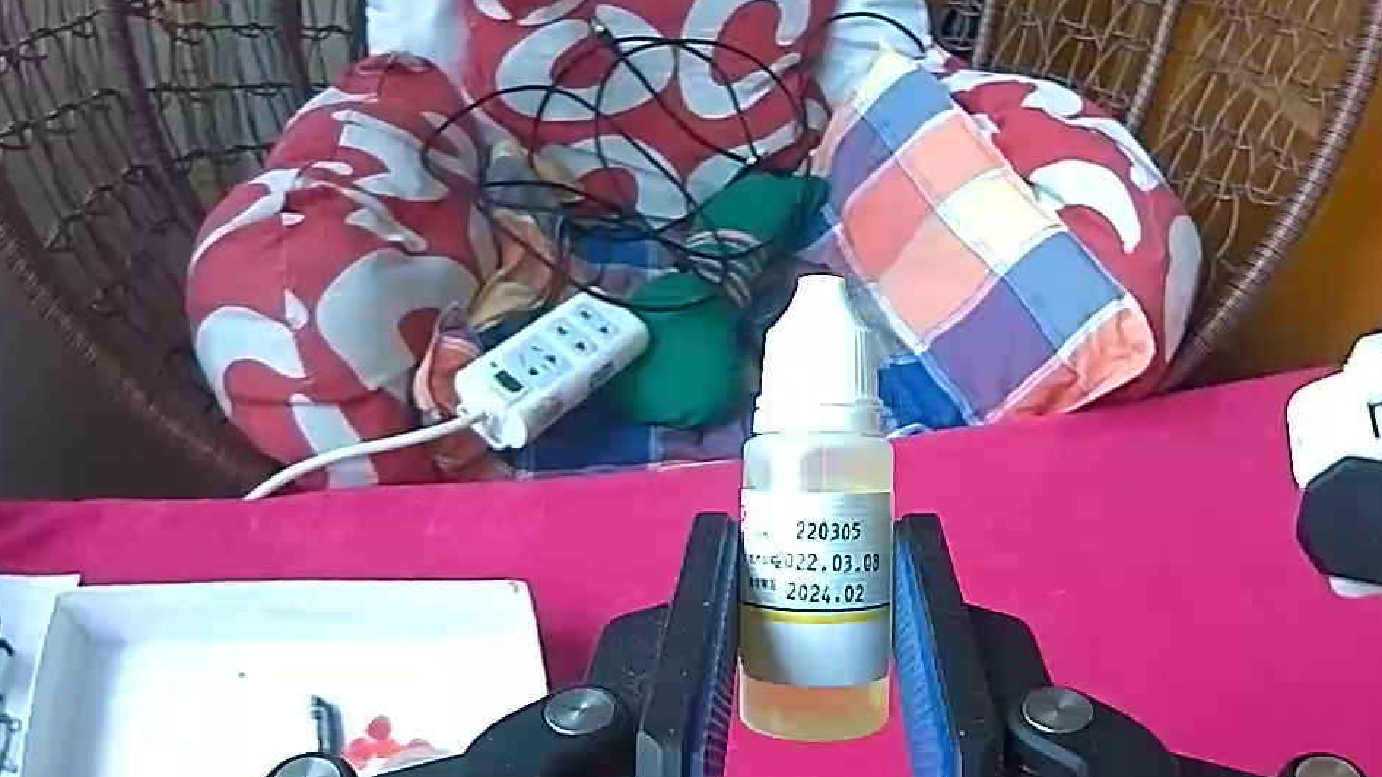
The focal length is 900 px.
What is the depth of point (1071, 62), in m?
0.806
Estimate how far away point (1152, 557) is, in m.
0.501
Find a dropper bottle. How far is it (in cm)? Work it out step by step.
Location: (816, 471)
Edges: (813, 741), (821, 275)
Size in pixels = sqrt((821 - 813)**2 + (741 - 275)**2) = 466 px
True size ~ 6.2 cm
Distance from the camera = focal length * true size / size in pixels = 900 * 6.2 / 466 = 12.0 cm
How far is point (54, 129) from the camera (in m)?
0.374
